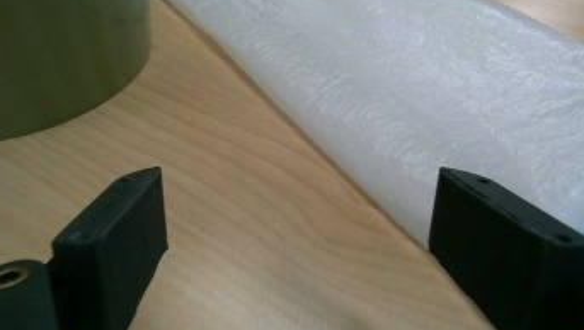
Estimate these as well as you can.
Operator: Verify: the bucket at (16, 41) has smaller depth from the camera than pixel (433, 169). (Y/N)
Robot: Y
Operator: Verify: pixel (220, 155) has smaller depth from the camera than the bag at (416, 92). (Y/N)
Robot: Y
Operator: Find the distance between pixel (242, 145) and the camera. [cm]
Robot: Close to 18 centimetres.
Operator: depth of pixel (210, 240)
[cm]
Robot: Maybe 15 centimetres.
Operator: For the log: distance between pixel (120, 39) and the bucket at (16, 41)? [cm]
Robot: It comes to 5 centimetres.
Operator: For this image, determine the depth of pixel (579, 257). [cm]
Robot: Pixel (579, 257) sits about 7 centimetres away.
